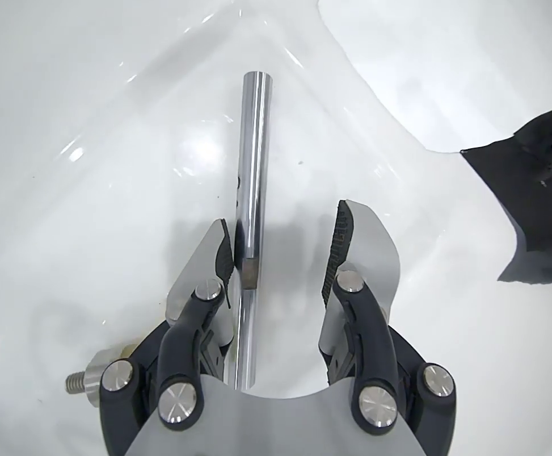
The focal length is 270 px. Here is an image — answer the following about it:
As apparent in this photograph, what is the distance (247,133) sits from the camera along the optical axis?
13.3cm

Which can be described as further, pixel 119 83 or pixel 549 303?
pixel 549 303

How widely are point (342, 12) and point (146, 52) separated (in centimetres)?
10.1

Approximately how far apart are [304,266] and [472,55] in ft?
0.501

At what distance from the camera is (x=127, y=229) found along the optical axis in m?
0.139

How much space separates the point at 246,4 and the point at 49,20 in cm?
9.6

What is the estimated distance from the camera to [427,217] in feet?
0.481

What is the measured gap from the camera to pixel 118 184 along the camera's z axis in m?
0.136

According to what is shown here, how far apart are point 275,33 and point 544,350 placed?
10.14 inches

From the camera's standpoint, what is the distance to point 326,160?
141mm

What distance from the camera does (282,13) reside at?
13.2 centimetres

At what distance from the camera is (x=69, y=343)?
5.68 inches

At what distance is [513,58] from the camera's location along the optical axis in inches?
5.50

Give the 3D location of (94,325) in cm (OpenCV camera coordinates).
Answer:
(-9.4, 5.0, 14.4)

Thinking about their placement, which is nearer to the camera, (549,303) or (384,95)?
(384,95)

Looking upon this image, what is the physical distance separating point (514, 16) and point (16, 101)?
274mm

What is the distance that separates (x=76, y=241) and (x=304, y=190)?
4.56 inches

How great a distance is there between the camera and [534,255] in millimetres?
153

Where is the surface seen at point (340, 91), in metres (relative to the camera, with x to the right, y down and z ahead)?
(0.032, -0.070, 0.137)

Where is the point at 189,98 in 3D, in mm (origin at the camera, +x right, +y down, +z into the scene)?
(-44, -63, 134)
